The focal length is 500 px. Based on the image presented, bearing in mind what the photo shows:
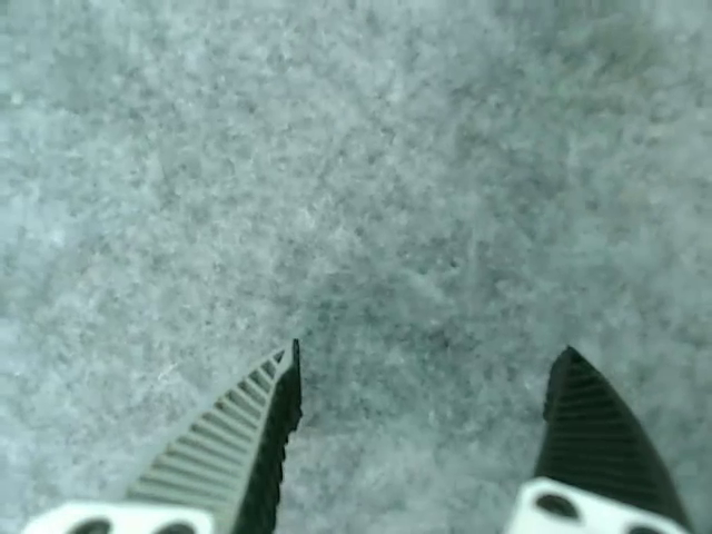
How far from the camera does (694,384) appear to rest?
5.29 inches

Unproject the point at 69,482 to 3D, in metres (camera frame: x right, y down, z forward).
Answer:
(-0.072, 0.054, 0.127)

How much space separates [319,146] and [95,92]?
0.052 m

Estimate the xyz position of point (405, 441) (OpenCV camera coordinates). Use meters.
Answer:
(0.014, 0.045, 0.131)

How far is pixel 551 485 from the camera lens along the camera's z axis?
0.075 m

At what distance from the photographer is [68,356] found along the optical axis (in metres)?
0.123

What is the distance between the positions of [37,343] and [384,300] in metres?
0.085

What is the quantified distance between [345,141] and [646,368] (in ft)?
0.322

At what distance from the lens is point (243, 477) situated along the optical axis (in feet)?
0.262

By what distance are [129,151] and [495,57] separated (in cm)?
8.9

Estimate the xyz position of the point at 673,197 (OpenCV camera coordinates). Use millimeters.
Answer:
(81, -18, 127)

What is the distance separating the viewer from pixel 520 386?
131mm

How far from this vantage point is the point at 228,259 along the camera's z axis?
122mm

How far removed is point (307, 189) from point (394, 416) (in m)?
0.062

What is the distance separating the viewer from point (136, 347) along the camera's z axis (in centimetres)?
12.4

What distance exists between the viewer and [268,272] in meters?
0.123

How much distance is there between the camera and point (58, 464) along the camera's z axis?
0.415 ft

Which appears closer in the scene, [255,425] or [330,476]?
[255,425]

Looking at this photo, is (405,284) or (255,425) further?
(405,284)

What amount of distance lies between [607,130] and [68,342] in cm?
14.1

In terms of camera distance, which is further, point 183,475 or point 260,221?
point 260,221
